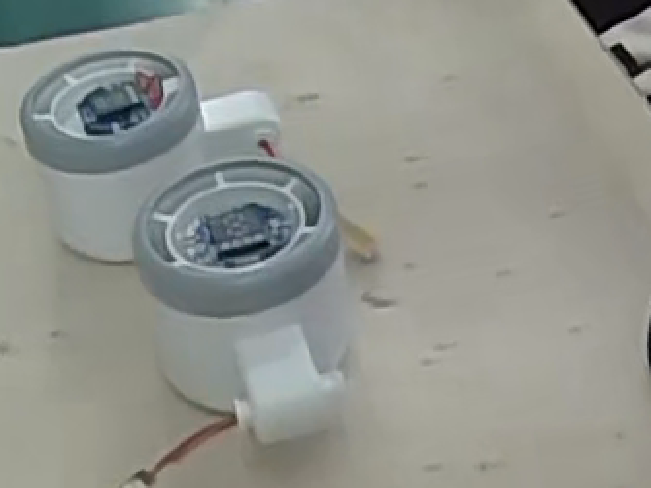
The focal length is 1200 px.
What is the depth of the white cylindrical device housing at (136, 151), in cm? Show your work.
Endpoints: (22, 136), (280, 136)
Physical size ≈ 8.9 cm
Apparent size = 280 - 22 = 258 px
Distance = focal length × physical size / apparent size = 1200 × 8.9 / 258 = 41.4 cm
